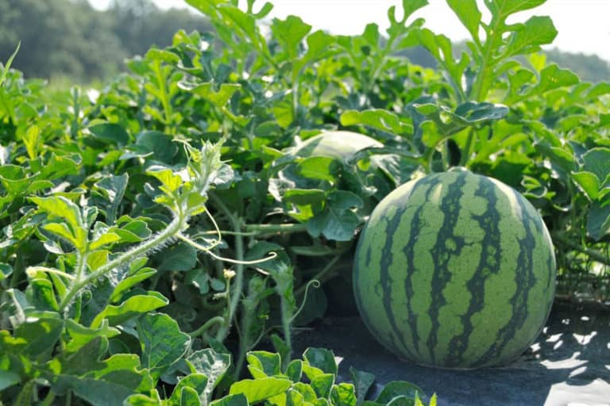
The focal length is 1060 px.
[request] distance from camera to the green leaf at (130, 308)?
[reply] Around 98 centimetres.
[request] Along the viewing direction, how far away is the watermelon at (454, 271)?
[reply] Around 123 centimetres.
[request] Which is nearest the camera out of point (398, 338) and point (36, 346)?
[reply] Point (36, 346).
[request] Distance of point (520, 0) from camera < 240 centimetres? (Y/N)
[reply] Y.
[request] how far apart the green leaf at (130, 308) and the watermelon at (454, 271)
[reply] Around 42 centimetres.
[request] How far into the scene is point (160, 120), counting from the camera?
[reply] Around 164 centimetres.
